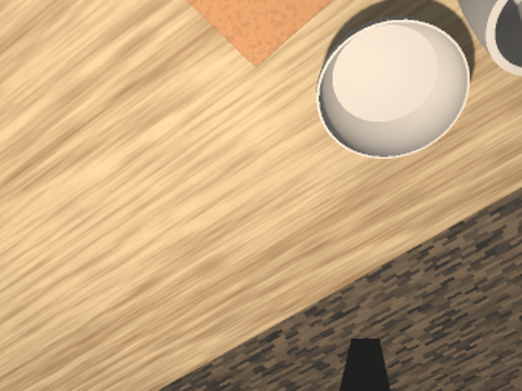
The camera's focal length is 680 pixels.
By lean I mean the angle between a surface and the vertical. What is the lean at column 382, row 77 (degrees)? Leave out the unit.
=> 90
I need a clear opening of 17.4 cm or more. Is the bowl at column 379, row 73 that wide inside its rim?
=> no
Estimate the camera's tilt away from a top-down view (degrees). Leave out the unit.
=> 35
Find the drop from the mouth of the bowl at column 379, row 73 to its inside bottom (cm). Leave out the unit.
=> 2.7
